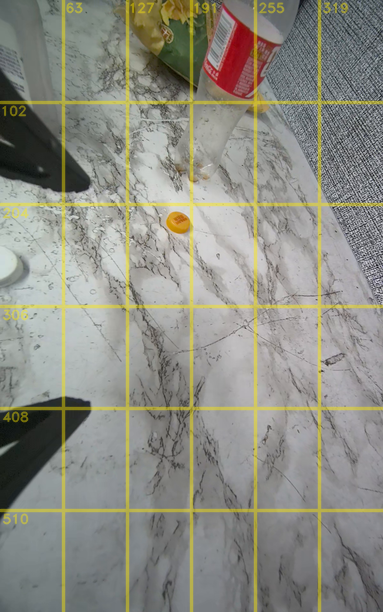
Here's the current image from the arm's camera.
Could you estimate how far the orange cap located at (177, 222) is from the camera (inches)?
11.0 inches

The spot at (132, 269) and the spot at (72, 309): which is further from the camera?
The spot at (132, 269)

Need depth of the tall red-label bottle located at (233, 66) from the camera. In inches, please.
8.2 inches

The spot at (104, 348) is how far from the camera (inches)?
7.9 inches

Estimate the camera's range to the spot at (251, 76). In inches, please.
8.5 inches

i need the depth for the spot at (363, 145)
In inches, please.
17.2 inches

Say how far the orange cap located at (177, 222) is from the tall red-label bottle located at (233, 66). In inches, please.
6.1 inches

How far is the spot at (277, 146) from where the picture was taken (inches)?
18.3 inches

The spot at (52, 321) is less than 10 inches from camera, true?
Yes

